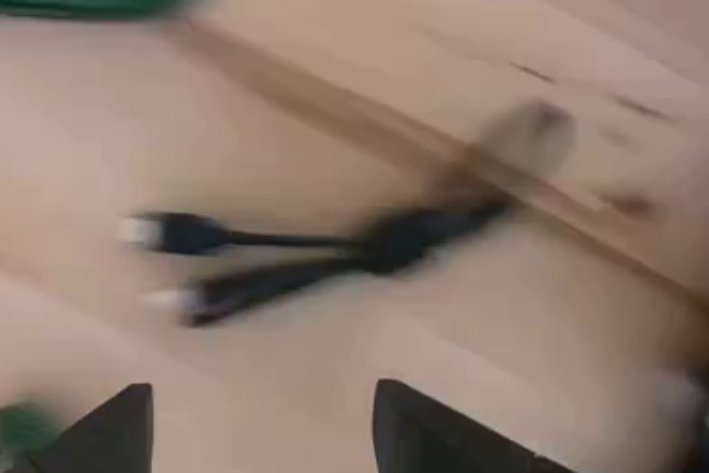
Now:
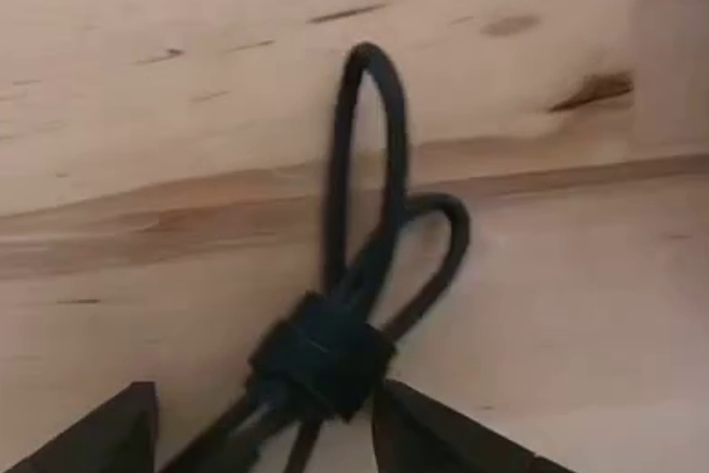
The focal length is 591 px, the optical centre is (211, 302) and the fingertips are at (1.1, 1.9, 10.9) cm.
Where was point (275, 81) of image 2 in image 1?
[476, 87]
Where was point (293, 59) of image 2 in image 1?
[493, 81]
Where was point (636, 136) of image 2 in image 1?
[634, 241]
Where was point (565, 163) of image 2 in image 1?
[589, 229]
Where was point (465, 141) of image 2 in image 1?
[546, 183]
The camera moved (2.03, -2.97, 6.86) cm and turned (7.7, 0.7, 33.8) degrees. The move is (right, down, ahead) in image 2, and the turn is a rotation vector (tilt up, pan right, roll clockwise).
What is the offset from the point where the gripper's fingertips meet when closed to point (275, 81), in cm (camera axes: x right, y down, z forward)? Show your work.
Match in image 1: (476, 87)
Lens distortion: small
With the camera's turn undone = (476, 87) rotated by (-7.7, -0.7, -33.8) degrees = (321, 69)
Parallax in x = 321 - 275 = 46 px
Pixels from centre = 321 - 211 = 110 px
Depth = (focal length × move right - pixels from centre × move ahead) / parallax = (591 × 2.03 - 110 × 6.86) / 46 = (1199.73 - 754.6) / 46 = 445.13 / 46 = 9.7 cm
Right of the camera = (x - centre x) × depth / focal length = (275 - 211) × 9.7 / 591 = 1.1 cm
Down from the camera = (y - centre y) × depth / focal length = (81 - 302) × 9.7 / 591 = -3.6 cm
From the fingertips = (right, down, depth) - fingertips = (1.1, -3.6, 9.7) - (1.1, 1.9, 10.9) = (0.0, -5.5, -1.2) cm
Would closing now pinch that exact spot? no
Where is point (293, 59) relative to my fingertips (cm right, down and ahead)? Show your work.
Match in image 1: (493, 81)
Lens distortion: small
With the camera's turn undone = (493, 81) rotated by (-7.7, -0.7, -33.8) degrees = (331, 56)
Parallax in x = 331 - 293 = 38 px
Pixels from centre = 331 - 211 = 120 px
Depth = (focal length × move right - pixels from centre × move ahead) / parallax = (591 × 2.03 - 120 × 6.86) / 38 = (1199.73 - 823.2) / 38 = 376.53 / 38 = 9.9 cm
Right of the camera = (x - centre x) × depth / focal length = (293 - 211) × 9.9 / 591 = 1.4 cm
Down from the camera = (y - centre y) × depth / focal length = (59 - 302) × 9.9 / 591 = -4.1 cm
From the fingertips = (right, down, depth) - fingertips = (1.4, -4.1, 9.9) - (1.1, 1.9, 10.9) = (0.3, -6.0, -1.0) cm
Would closing now pinch that exact spot? no
